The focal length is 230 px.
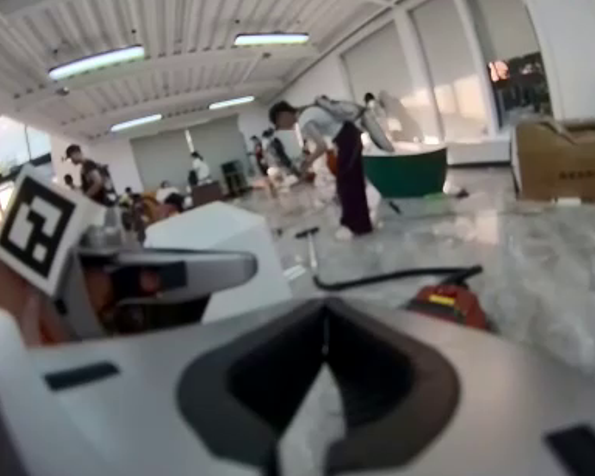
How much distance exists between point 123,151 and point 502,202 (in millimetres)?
7013

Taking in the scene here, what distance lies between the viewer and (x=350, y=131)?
1.559 metres

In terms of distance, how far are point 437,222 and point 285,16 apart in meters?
3.510

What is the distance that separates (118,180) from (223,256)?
6.519m

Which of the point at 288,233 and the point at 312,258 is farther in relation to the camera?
the point at 288,233

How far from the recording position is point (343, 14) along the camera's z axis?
263.0cm

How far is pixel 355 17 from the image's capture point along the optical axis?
2.693 meters

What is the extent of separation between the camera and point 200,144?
17.828ft

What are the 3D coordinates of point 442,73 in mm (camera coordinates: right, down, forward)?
(2070, -2281, 2397)

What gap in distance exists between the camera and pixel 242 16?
2269 mm

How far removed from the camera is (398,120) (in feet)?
10.799

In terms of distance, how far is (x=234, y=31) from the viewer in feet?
8.544

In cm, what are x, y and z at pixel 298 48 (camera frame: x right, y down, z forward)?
(-6.6, -345.3, 341.4)

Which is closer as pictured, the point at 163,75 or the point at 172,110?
the point at 163,75

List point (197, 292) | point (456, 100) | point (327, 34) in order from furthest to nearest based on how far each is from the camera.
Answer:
point (327, 34) → point (456, 100) → point (197, 292)

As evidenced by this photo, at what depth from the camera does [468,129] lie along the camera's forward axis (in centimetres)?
249.7

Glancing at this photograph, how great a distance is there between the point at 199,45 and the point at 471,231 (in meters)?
4.263

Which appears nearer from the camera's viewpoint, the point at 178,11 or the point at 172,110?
the point at 178,11

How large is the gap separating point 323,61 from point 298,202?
288.9 cm

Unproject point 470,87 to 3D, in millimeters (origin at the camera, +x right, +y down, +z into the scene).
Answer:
(2313, -1922, 2175)

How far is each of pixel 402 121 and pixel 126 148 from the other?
6.117 meters

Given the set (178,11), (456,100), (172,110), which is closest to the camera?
(178,11)

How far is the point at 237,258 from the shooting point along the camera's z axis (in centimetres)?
17.0
